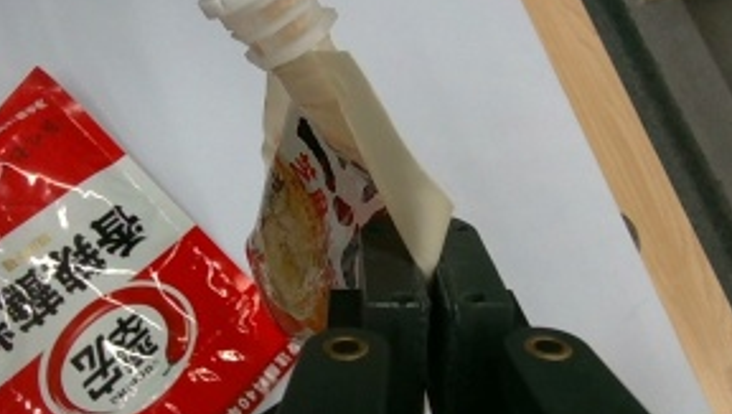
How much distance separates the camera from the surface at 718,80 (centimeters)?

The camera is 145.3 cm from the surface at 718,80.

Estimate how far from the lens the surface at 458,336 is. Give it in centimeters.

7.6 cm from the camera.

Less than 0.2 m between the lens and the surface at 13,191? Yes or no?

No

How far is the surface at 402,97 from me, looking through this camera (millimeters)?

Its depth is about 405 mm.

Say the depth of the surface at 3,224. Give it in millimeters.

Approximately 286 mm.

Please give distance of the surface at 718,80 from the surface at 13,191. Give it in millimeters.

Straight line: 1641 mm.

